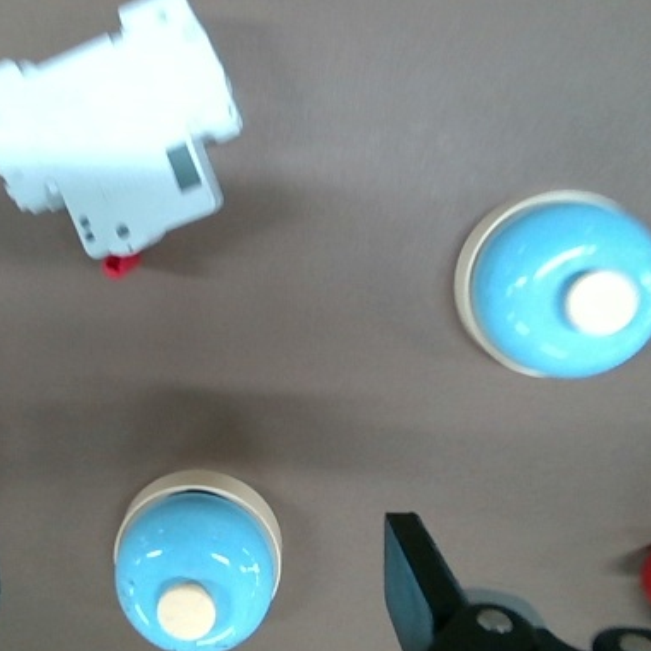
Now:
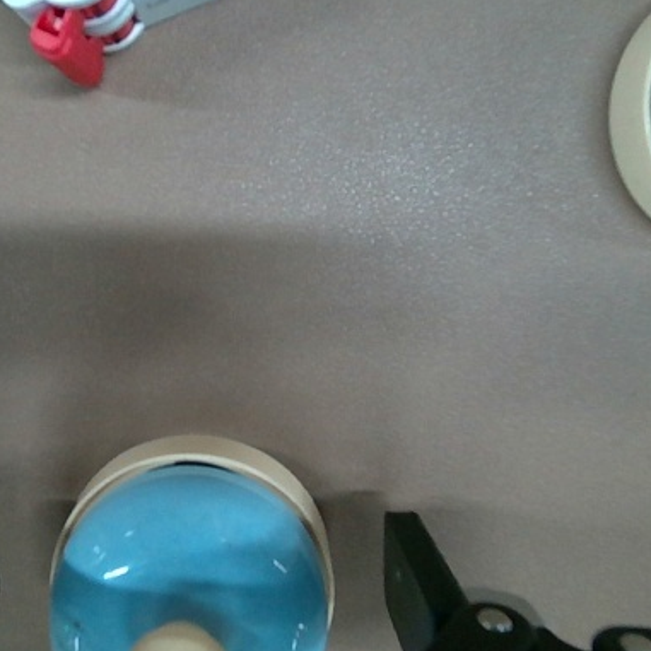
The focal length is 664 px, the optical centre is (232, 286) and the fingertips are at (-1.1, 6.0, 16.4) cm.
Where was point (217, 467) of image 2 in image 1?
[211, 493]
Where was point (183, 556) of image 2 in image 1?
[190, 545]
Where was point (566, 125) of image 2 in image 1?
[428, 284]
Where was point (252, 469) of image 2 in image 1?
[232, 494]
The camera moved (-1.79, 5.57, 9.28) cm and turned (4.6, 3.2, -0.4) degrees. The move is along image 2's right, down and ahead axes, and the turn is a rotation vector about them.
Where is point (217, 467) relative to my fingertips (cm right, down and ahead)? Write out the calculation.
Same point in image 1: (211, 493)
Lens distortion: small
With the camera's turn undone = (211, 493) rotated by (-4.6, -3.2, 0.4) degrees = (171, 554)
Disparity in y = 554 - 467 = 87 px
Pixels from centre = 554 - 286 = 268 px
Depth = (focal length × move down - pixels from centre × move ahead) / disparity = (664 × 5.57 - 268 × 9.28) / 87 = (3698.48 - 2487.04) / 87 = 1211.44 / 87 = 13.9 cm
Right of the camera = (x - centre x) × depth / focal length = (217 - 232) × 13.9 / 664 = -0.3 cm
Down from the camera = (y - centre y) × depth / focal length = (467 - 286) × 13.9 / 664 = 3.8 cm
From the fingertips = (right, down, depth) - fingertips = (-0.3, 3.8, 13.9) - (-1.1, 6.0, 16.4) = (0.8, -2.2, -2.5) cm
Would the fingertips close on that exact spot? no
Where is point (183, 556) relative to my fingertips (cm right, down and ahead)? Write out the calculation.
Same point in image 1: (190, 545)
Lens distortion: small
With the camera's turn undone = (190, 545) rotated by (-4.6, -3.2, 0.4) degrees = (148, 610)
Disparity in y = 610 - 556 = 54 px
Pixels from centre = 610 - 286 = 324 px
Depth = (focal length × move down - pixels from centre × move ahead) / disparity = (664 × 5.57 - 324 × 9.28) / 54 = (3698.48 - 3006.72) / 54 = 691.76 / 54 = 12.8 cm
Right of the camera = (x - centre x) × depth / focal length = (183 - 232) × 12.8 / 664 = -0.9 cm
Down from the camera = (y - centre y) × depth / focal length = (556 - 286) × 12.8 / 664 = 5.2 cm
From the fingertips = (right, down, depth) - fingertips = (-0.9, 5.2, 12.8) - (-1.1, 6.0, 16.4) = (0.2, -0.8, -3.6) cm
Would the fingertips close on that exact spot? maybe
